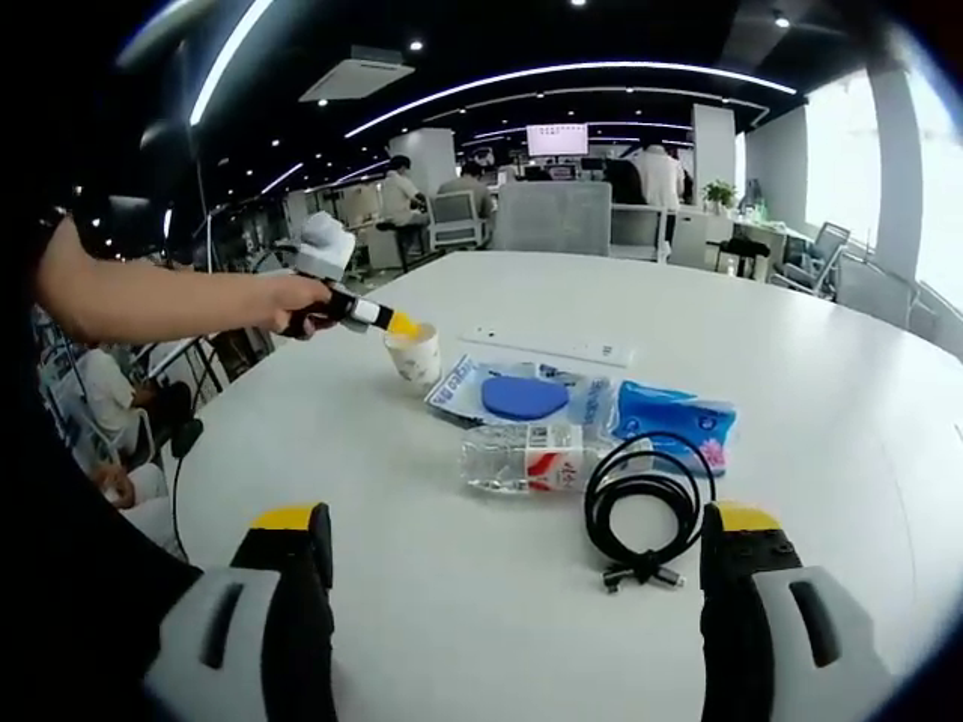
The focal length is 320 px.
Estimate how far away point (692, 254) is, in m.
2.614
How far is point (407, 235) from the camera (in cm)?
358.0
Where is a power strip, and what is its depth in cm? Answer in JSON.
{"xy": [610, 354], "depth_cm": 48.7}
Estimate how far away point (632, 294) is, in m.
0.692
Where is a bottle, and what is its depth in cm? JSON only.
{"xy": [506, 458], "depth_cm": 27.3}
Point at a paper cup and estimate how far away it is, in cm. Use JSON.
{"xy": [416, 357], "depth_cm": 40.8}
